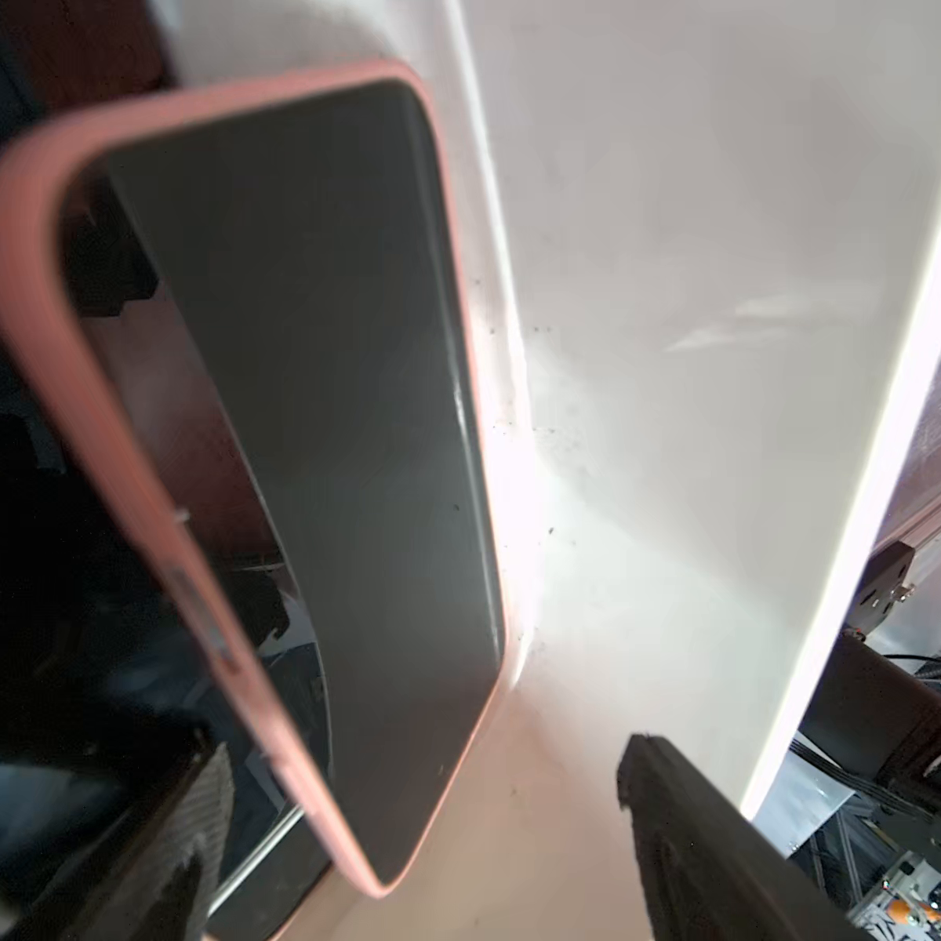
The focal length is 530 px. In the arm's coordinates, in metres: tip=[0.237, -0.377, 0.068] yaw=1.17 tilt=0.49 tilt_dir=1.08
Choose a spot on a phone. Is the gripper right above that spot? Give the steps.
Phone: at (243, 217)
Spot straight below the gripper: (360, 632)
Gap right in the image: about -0.015 m
Gap up in the image: about 0.084 m
Image right, in the arm's axes = (cos(yaw), sin(yaw)) = (cos(1.17), sin(1.17)) = (0.390, 0.921)
Image up, in the arm's axes = (-sin(yaw), cos(yaw)) = (-0.921, 0.390)
Move = gap right * image right + gap up * image up = -0.015 * (0.390, 0.921) + 0.084 * (-0.921, 0.390) = (-0.083, 0.019) m
Goal = tip + move = (0.237, -0.377) + (-0.083, 0.019) = (0.154, -0.358) m
Distance to move = sqrt((-0.083)^2 + 0.019^2) = 0.085 m
Lined up (within 0.02 m)? 0.085 >= 0.02, so no
